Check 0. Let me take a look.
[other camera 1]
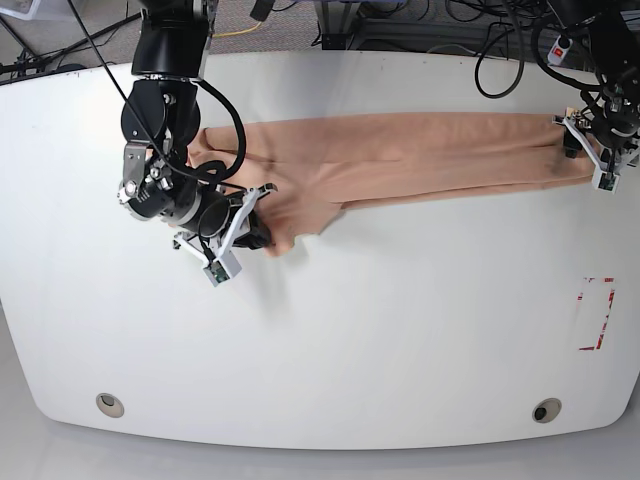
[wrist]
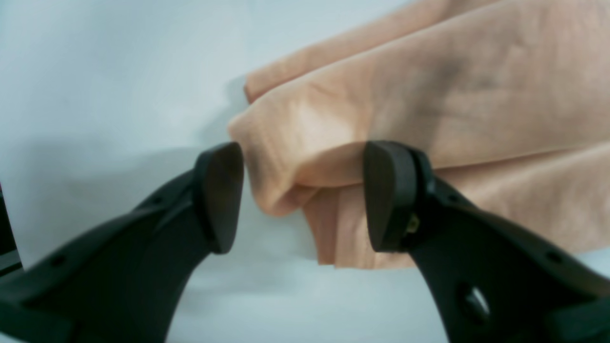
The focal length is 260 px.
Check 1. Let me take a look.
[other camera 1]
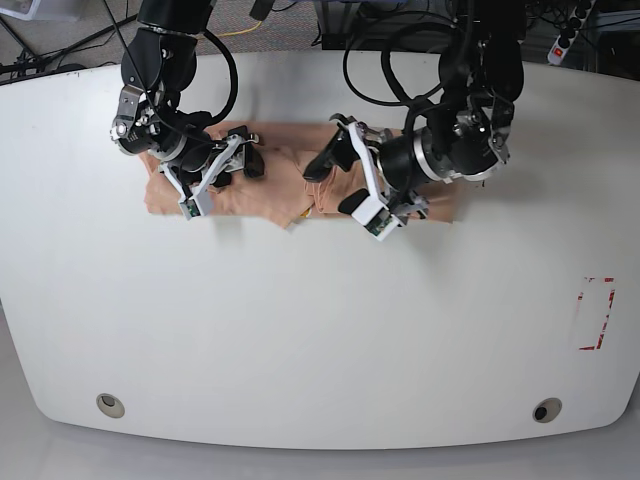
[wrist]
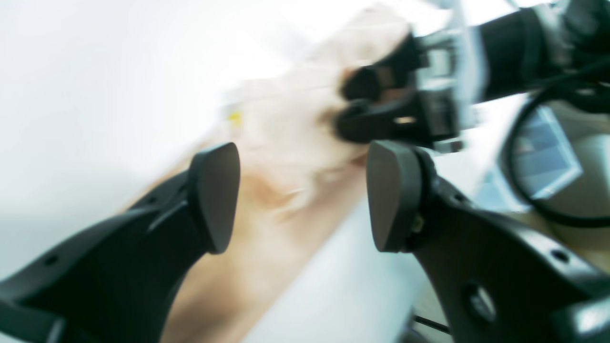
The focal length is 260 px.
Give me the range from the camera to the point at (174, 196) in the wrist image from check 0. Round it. 8 cm.
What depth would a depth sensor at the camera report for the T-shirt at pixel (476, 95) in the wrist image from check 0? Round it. 11 cm.
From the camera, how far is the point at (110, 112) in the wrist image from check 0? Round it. 17 cm.
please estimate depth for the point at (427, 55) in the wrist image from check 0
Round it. 11 cm.
